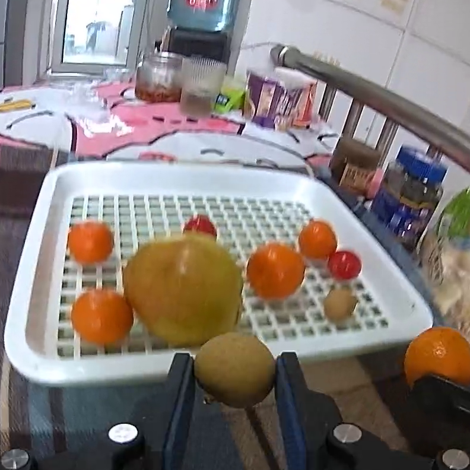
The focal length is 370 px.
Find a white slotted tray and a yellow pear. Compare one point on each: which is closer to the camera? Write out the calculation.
White slotted tray: at (144, 200), depth ≈ 36.4 cm
Yellow pear: at (180, 282), depth ≈ 19.7 cm
Comparison: 19.7 < 36.4
Closer to the camera: yellow pear
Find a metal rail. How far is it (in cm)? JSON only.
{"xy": [454, 140], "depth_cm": 51.7}
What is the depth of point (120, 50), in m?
2.546
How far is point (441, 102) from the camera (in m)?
1.402
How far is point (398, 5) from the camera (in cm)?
106.3
